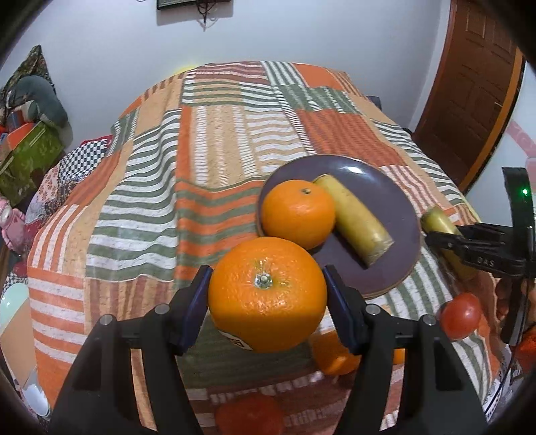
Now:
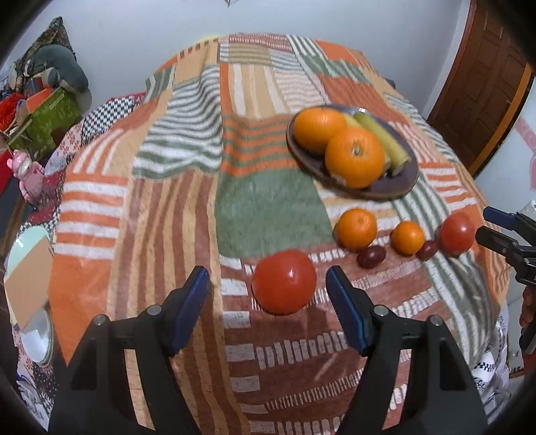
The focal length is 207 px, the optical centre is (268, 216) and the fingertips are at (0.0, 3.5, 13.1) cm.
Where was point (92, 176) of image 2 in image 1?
[50, 274]
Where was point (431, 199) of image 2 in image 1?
[434, 274]
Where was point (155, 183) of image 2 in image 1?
[111, 284]
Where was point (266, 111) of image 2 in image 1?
[233, 173]
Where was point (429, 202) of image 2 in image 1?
[432, 278]
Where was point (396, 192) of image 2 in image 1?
[392, 284]
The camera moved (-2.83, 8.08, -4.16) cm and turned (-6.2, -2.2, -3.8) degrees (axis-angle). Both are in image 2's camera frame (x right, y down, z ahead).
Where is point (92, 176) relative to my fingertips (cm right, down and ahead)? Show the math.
In image 1: (50, 274)
Lens distortion: too large to triangulate
Estimated depth ≈ 17.4 cm
Right of the camera ≈ -20.7 cm
Down from the camera ≈ -4.7 cm
Offset = (right, down, depth) − fingertips = (-20.7, -4.7, 17.4) − (0.0, 3.5, 13.1) = (-20.7, -8.2, 4.3) cm
Between the fingers? no
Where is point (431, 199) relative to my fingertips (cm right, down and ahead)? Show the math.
In image 1: (434, 274)
Lens distortion: too large to triangulate
Estimated depth ≈ 21.1 cm
Right of the camera ≈ 21.8 cm
Down from the camera ≈ -2.2 cm
Offset = (right, down, depth) − fingertips = (21.8, -2.2, 21.1) − (0.0, 3.5, 13.1) = (21.8, -5.7, 8.0) cm
Between the fingers? no
